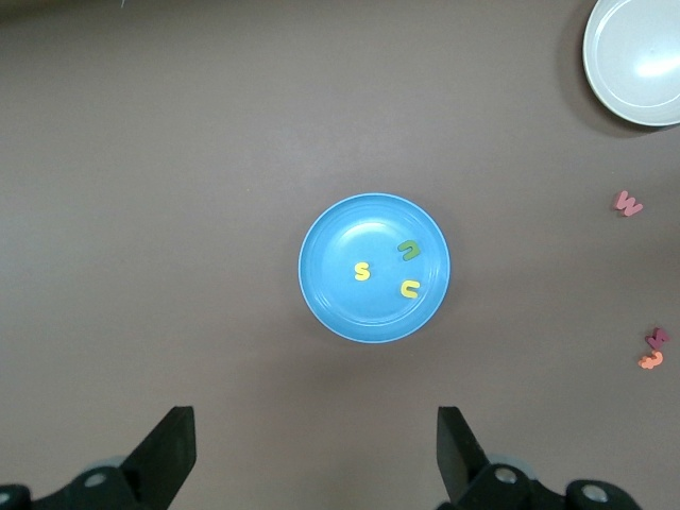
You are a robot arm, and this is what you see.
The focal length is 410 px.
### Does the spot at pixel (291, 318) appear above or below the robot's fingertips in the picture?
above

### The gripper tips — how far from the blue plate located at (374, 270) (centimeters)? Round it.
40 cm

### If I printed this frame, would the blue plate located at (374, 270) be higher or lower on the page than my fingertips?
higher

